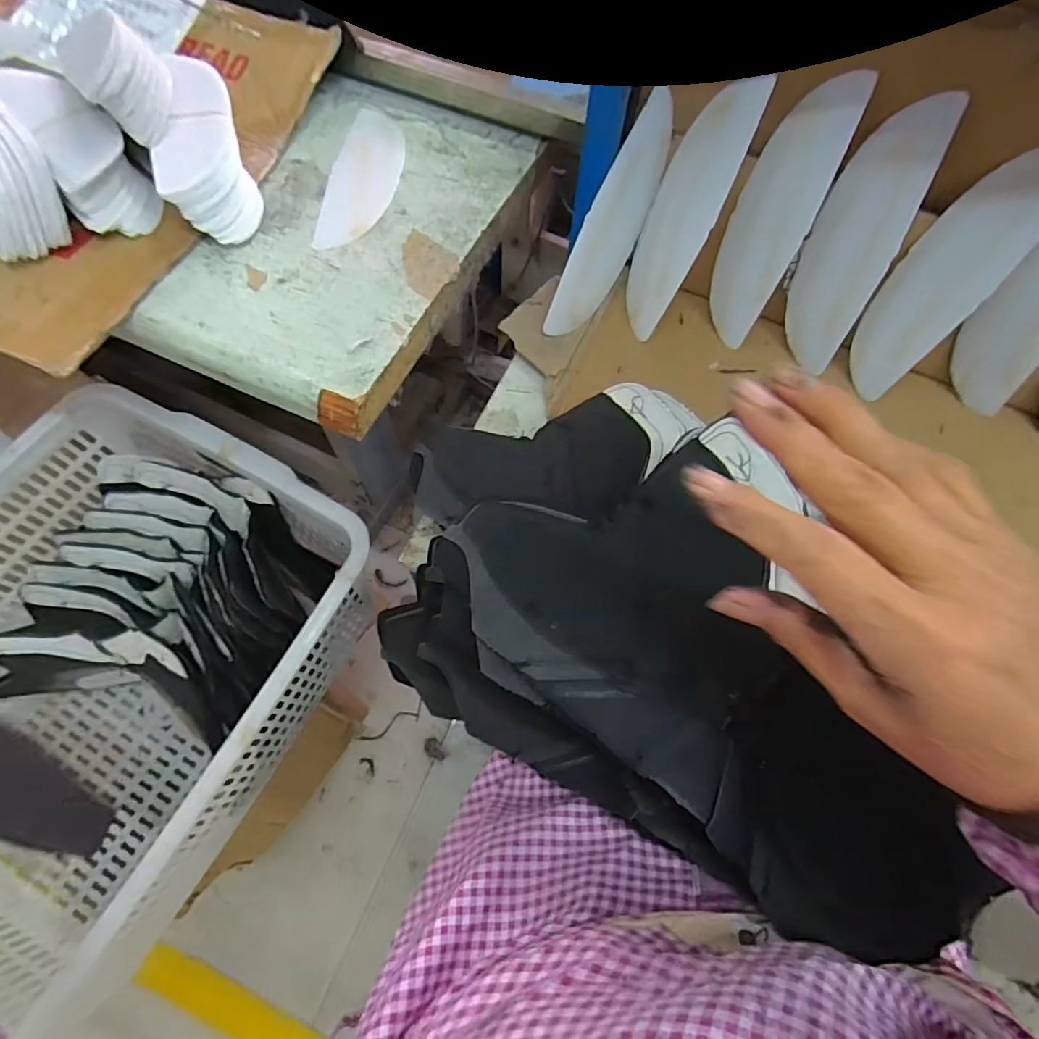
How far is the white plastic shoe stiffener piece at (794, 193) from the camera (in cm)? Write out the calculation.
Endpoints: (863, 70), (725, 345)
Physical span ≈ 28.2 cm
Apparent span = √((863 − 725)² + (345 − 70)²) = 308 px
Focal length ≈ 550 px
Distance from the camera = focal length × physical span / apparent span = 550 × 28.2 / 308 = 50.4 cm
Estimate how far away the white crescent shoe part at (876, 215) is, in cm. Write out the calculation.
Endpoints: (949, 91), (811, 374)
Physical span ≈ 28.1 cm
Apparent span = √((949 − 811)² + (374 − 91)²) = 315 px
Distance from the camera = focal length × physical span / apparent span = 550 × 28.1 / 315 = 49.1 cm
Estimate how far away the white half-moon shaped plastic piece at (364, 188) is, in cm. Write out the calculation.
Endpoints: (377, 110), (321, 251)
Physical span ≈ 15.9 cm
Apparent span = √((377 − 321)² + (251 − 110)²) = 152 px
Distance from the camera = focal length × physical span / apparent span = 550 × 15.9 / 152 = 57.5 cm
